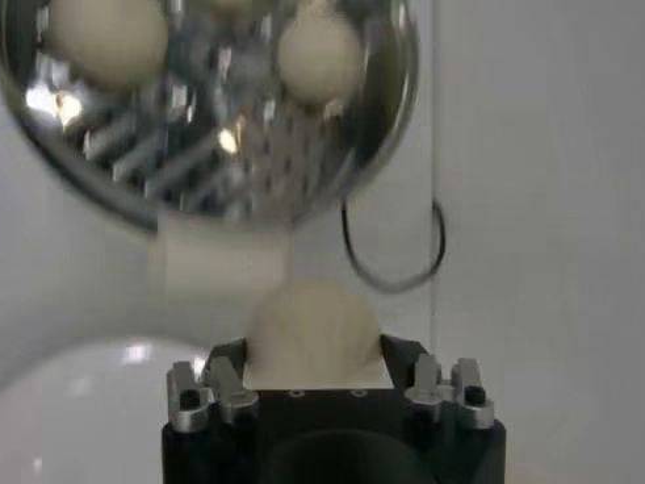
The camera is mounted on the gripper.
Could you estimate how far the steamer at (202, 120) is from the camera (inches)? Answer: 13.1
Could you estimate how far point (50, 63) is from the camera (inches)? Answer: 11.4
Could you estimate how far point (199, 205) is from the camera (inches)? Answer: 12.8
